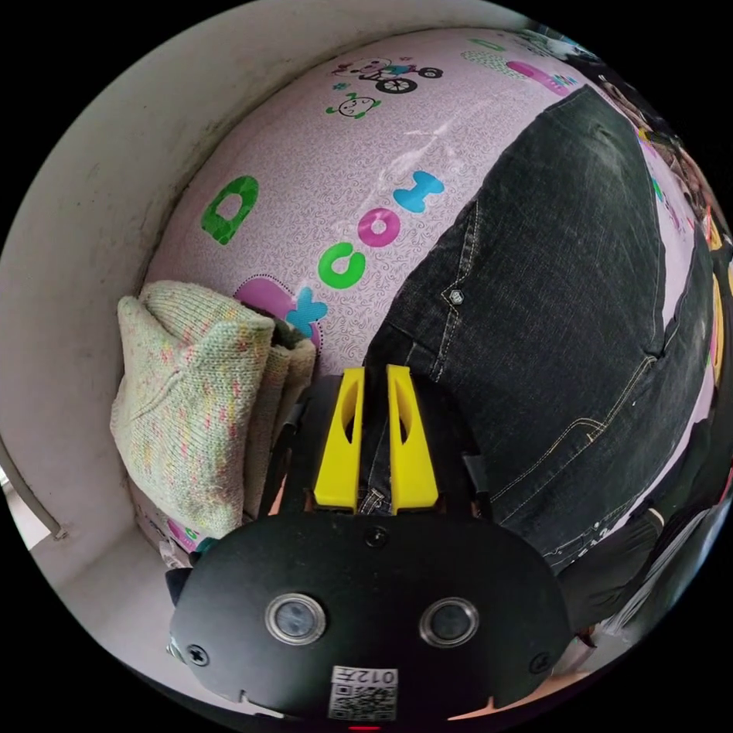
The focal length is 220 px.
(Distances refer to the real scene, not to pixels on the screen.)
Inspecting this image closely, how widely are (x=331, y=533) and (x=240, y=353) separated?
101 millimetres

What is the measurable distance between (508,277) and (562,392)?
0.120m

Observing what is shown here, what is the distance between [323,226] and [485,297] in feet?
0.534

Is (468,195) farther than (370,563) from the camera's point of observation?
Yes

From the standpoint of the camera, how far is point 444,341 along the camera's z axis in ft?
0.550

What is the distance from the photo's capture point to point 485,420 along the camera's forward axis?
0.172 meters

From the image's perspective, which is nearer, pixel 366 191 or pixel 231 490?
pixel 231 490

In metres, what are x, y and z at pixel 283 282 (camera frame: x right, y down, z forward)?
(-0.083, -0.084, 0.200)

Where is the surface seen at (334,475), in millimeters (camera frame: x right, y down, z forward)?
(-11, 36, 67)

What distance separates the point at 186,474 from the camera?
105 millimetres

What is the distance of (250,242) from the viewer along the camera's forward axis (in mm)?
202

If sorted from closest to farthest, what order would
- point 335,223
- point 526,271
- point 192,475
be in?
point 192,475 → point 526,271 → point 335,223

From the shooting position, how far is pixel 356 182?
6.83 inches

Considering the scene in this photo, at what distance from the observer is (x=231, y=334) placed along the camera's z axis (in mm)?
103

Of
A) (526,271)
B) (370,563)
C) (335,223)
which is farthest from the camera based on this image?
(335,223)

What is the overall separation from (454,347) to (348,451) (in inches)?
5.09

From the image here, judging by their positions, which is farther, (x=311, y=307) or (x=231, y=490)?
(x=311, y=307)

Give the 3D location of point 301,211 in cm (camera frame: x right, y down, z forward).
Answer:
(-6.7, -16.2, 18.8)

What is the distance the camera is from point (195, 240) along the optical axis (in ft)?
0.707

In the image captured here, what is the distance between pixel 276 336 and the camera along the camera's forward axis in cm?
16.6

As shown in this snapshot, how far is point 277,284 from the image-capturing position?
202 millimetres

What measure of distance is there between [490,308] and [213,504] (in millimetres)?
271

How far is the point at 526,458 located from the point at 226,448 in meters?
0.258
